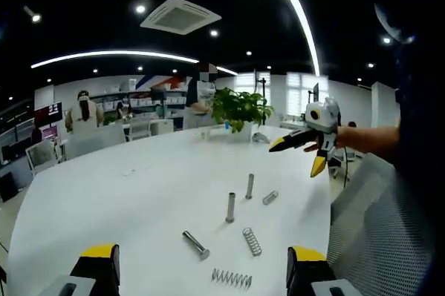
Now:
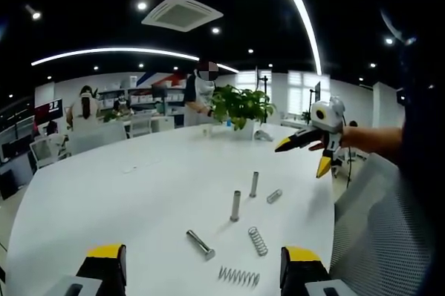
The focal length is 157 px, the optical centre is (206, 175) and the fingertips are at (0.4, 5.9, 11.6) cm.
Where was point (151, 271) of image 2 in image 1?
[147, 271]
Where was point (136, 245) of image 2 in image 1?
[131, 246]
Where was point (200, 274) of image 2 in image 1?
[195, 275]
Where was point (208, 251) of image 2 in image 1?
[203, 251]
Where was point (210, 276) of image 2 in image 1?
[204, 277]
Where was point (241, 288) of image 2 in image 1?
[234, 289]
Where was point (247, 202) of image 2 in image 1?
[243, 204]
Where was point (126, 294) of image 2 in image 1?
[120, 293]
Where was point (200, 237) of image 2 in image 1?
[196, 238]
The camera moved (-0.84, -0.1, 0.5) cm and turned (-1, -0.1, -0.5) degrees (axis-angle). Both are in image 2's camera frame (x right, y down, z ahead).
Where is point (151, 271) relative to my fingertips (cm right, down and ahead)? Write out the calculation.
In image 1: (147, 271)
Lens distortion: too large to triangulate
Depth ≈ 17.3 cm
Right of the camera ≈ -7.4 cm
Down from the camera ≈ 12.9 cm
From the fingertips = (right, down, depth) - fingertips = (-7.4, 12.9, 17.3) - (0.4, 5.9, 11.6) = (-7.8, 7.0, 5.7) cm
Between the fingers? no
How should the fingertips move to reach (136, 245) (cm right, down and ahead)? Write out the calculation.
In image 1: (131, 246)
Lens distortion: too large to triangulate
Depth ≈ 21.2 cm
Right of the camera ≈ -11.1 cm
Down from the camera ≈ 11.1 cm
From the fingertips = (right, down, depth) - fingertips = (-11.1, 11.1, 21.2) - (0.4, 5.9, 11.6) = (-11.5, 5.2, 9.6) cm
Between the fingers? no
